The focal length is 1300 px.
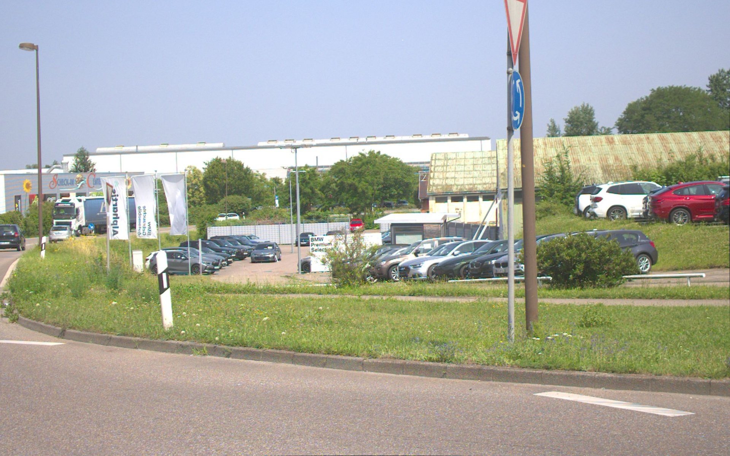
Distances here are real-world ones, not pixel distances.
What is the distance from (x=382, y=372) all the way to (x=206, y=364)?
2.10 metres

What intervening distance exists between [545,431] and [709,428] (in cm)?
116

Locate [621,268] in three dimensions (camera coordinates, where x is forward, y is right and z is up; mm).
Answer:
(27143, 5403, -936)

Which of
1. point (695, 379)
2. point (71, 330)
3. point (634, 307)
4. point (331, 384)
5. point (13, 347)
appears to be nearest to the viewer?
point (695, 379)

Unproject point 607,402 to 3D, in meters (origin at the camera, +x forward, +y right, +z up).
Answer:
(10.10, 1.90, -1.38)

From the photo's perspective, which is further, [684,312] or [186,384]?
[684,312]

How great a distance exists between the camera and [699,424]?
9.07m

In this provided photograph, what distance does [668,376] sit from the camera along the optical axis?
10766 mm

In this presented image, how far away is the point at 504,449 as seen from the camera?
826cm

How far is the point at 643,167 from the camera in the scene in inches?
2530

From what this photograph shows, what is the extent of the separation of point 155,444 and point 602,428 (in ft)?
10.0

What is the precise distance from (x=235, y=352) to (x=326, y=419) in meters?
4.37

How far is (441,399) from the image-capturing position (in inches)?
413

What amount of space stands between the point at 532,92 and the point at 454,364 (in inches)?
111

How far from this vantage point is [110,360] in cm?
1394

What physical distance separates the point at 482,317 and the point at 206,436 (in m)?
12.4

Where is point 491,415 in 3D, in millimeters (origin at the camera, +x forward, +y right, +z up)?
(9567, 942, -1400)

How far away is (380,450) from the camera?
8345 millimetres

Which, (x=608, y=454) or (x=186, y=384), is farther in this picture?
(x=186, y=384)

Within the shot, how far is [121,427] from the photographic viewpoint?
9565 mm

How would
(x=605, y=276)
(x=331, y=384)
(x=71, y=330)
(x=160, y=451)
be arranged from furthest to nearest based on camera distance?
1. (x=605, y=276)
2. (x=71, y=330)
3. (x=331, y=384)
4. (x=160, y=451)

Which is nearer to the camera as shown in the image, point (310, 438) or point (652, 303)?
point (310, 438)

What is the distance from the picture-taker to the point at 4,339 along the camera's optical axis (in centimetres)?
1722
